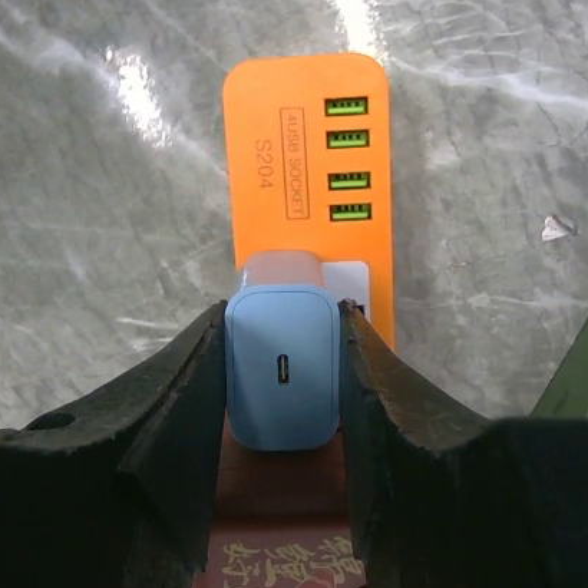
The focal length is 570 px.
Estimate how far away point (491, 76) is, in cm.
19.0
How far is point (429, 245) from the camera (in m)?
0.20
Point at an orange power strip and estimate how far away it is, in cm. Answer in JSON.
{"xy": [307, 118], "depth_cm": 16.5}
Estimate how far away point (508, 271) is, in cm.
20.3
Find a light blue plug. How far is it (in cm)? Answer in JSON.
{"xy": [281, 316], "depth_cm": 13.2}
